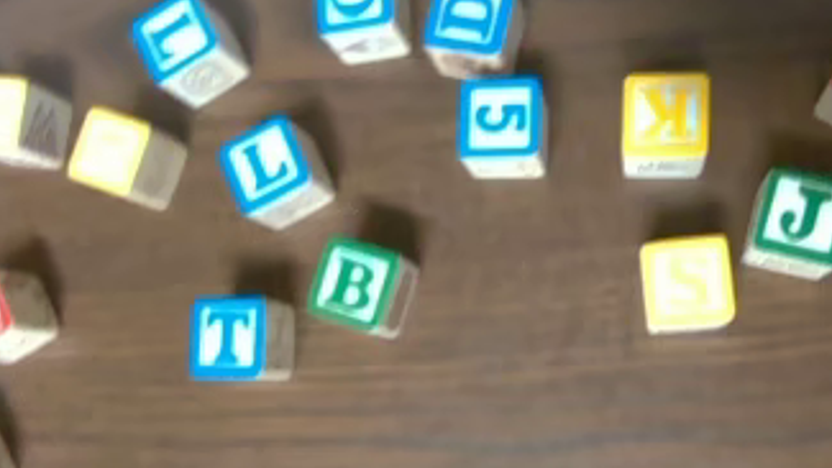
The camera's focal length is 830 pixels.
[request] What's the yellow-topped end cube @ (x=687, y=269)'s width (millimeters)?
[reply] That'd be about 31 mm.
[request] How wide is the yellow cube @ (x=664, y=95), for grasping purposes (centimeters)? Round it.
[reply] It measures about 3 cm.
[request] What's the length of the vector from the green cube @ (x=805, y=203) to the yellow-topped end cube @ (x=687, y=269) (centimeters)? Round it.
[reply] Looks like 5 cm.
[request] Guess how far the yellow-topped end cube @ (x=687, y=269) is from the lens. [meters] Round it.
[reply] 0.29 m from the camera.
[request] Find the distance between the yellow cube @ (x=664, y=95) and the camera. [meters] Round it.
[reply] That's 0.30 m.
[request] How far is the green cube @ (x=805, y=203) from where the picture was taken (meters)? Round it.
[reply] The green cube @ (x=805, y=203) sits about 0.29 m away.
